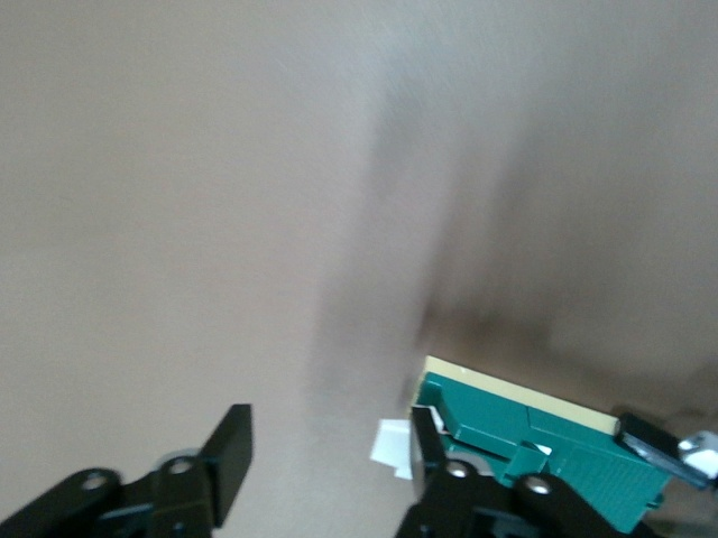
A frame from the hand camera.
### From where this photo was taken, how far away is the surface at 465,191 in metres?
About 0.205m

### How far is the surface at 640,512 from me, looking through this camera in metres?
About 0.204m

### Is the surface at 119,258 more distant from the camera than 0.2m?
Yes

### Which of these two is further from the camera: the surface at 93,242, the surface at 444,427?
The surface at 93,242

